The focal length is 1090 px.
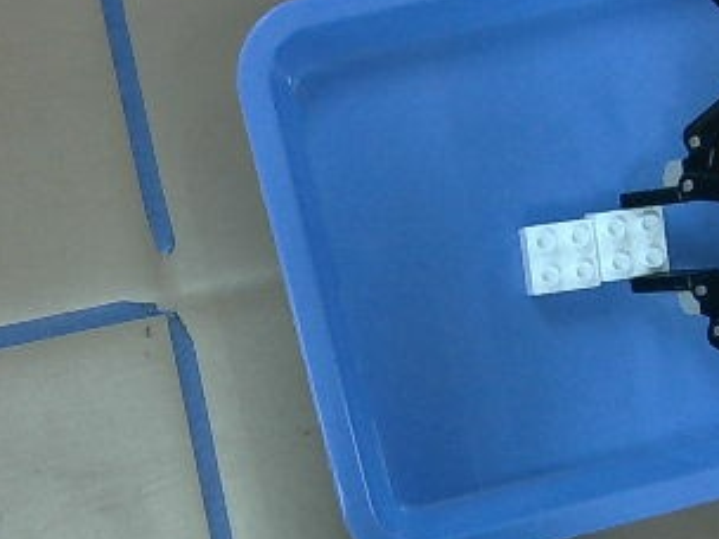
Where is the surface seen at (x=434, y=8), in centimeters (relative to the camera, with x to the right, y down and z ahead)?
(3.4, -12.0, 50.6)

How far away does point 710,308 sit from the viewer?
0.443 meters

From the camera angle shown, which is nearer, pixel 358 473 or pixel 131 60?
pixel 358 473

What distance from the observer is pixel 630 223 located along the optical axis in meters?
0.507

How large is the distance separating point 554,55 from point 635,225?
0.093m

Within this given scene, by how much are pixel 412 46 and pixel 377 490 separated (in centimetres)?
21.2

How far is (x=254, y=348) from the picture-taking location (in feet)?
1.723

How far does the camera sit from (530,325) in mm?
526

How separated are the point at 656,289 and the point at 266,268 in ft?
0.601

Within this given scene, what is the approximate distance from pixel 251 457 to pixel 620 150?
9.13 inches

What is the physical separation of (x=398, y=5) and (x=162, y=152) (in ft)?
0.431

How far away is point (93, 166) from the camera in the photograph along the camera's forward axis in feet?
1.726

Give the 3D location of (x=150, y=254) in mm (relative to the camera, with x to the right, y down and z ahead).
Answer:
(-99, -7, 526)

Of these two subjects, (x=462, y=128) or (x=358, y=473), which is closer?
(x=358, y=473)

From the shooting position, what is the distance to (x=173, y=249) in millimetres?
526

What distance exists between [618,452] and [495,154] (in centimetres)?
15.7

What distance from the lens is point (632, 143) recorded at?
20.82 inches

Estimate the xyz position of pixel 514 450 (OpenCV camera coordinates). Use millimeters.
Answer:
(75, 88, 525)

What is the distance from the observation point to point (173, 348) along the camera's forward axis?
525 mm

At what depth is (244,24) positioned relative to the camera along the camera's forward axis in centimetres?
52.9
